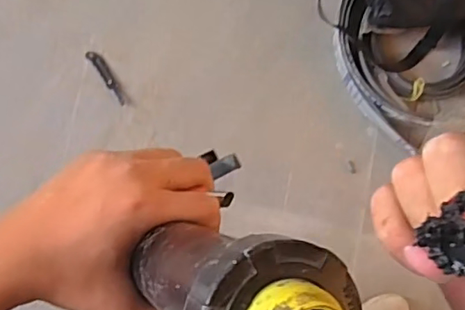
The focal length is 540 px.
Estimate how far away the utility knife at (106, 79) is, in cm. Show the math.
Opposite edges: (89, 51), (127, 103)
Physical size across the line of sight ≈ 17.5 cm
Size in pixels = √((127 − 89)² + (103 − 51)²) = 64 px
Depth = focal length × physical size ÷ size in pixels = 540 × 17.5 ÷ 64 = 147.7 cm
